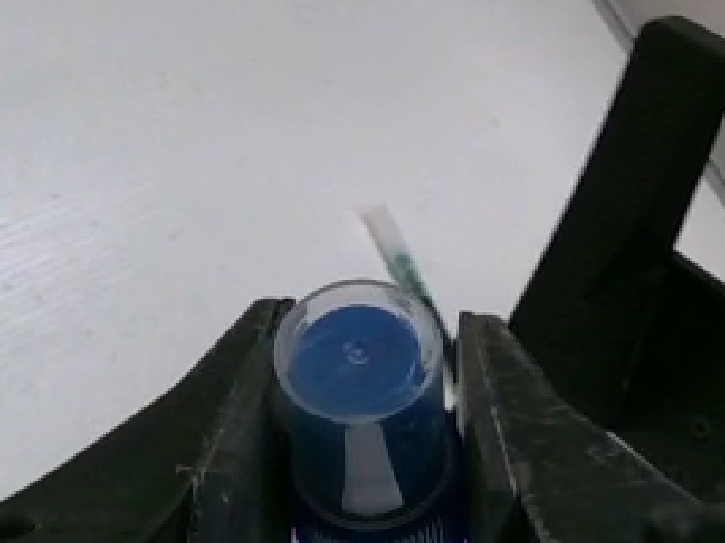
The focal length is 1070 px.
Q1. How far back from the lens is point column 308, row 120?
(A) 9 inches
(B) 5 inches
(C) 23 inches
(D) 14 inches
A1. C

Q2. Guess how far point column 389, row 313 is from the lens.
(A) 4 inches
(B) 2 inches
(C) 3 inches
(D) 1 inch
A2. A

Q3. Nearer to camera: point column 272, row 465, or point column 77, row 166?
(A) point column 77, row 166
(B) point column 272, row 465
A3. B

